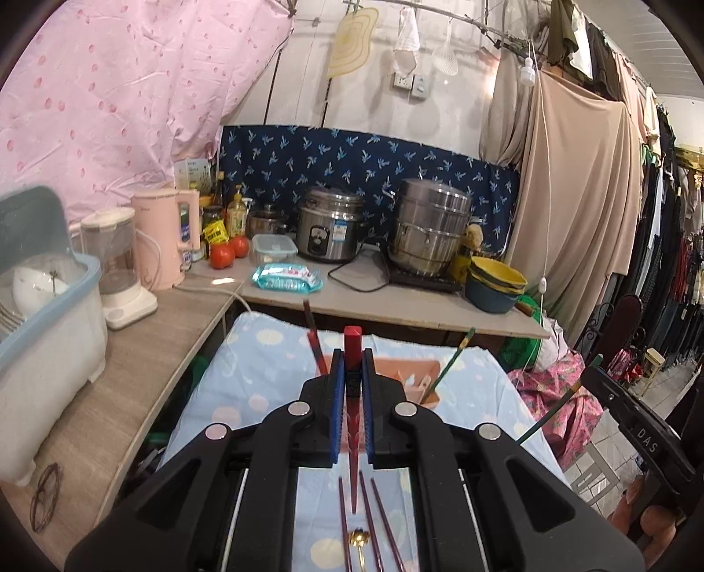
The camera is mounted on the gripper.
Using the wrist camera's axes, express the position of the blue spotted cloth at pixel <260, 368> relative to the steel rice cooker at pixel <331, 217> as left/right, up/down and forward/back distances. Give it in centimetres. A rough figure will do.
Left 10 cm, down 40 cm and back 44 cm
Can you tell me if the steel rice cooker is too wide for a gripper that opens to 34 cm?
Nope
